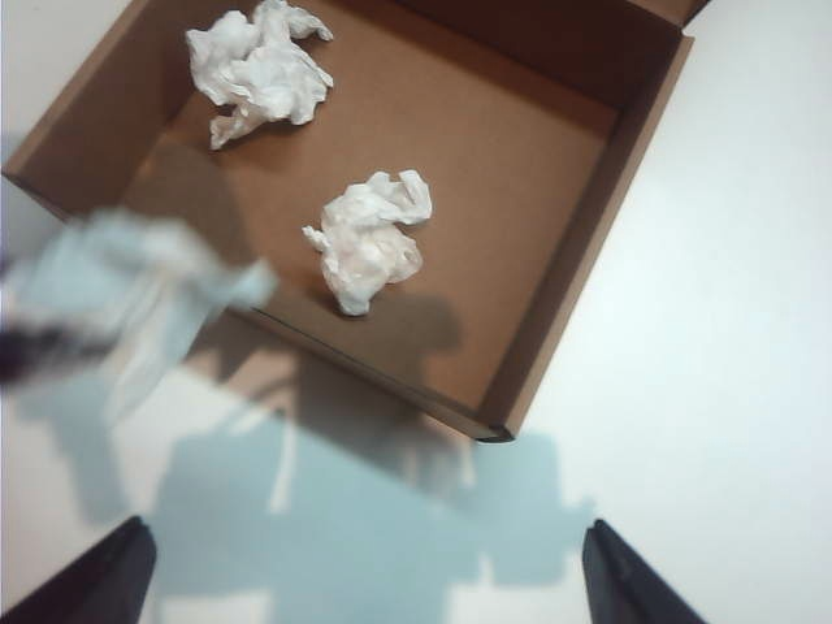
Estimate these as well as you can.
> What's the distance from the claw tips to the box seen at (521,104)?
Around 253 millimeters, I'd say.
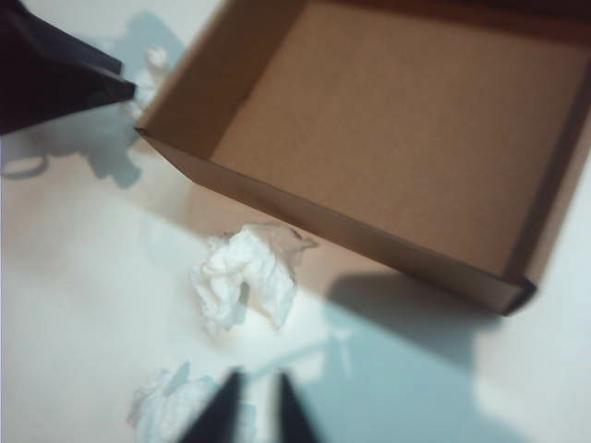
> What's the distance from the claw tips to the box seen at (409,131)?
Around 191 millimeters, I'd say.
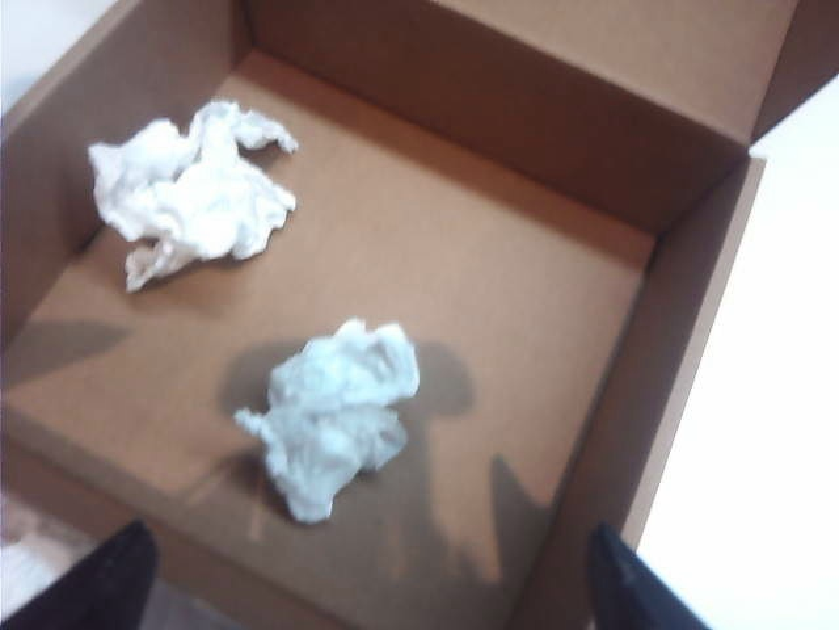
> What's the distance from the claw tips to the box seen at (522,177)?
Around 183 millimeters, I'd say.
